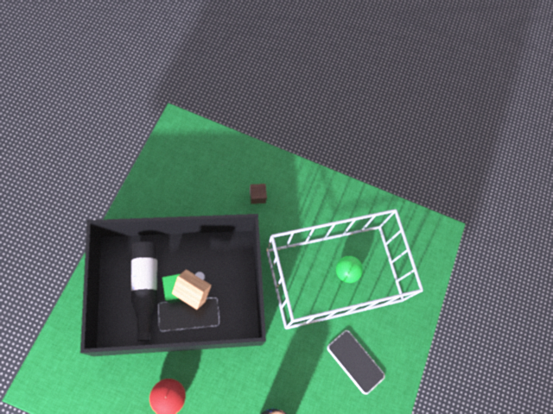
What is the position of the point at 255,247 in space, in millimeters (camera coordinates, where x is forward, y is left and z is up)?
(1283, 52, -99)

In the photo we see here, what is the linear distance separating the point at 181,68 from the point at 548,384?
2.00 metres

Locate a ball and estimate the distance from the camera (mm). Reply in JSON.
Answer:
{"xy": [349, 269], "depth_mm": 1288}

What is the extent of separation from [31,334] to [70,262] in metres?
0.29

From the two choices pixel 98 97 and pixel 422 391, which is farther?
pixel 98 97

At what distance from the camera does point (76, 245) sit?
2.02m

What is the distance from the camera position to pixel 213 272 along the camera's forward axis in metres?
1.32

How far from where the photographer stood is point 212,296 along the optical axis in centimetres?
129.6

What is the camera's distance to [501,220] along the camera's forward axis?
2224mm

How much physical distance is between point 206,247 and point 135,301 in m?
0.22

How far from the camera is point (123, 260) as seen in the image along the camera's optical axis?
1.30 metres

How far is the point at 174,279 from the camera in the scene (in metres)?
1.24

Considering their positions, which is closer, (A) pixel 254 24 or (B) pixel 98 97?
(B) pixel 98 97

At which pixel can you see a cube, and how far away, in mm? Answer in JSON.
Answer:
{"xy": [257, 193], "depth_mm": 1358}

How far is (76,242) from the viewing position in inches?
79.54

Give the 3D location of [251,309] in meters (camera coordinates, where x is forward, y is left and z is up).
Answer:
(1.295, 0.063, -0.255)

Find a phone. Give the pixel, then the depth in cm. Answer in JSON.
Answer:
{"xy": [187, 315], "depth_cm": 126.7}

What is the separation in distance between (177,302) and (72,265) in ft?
2.94

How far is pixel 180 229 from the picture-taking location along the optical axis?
1.31m

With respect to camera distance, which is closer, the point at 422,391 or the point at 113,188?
the point at 422,391
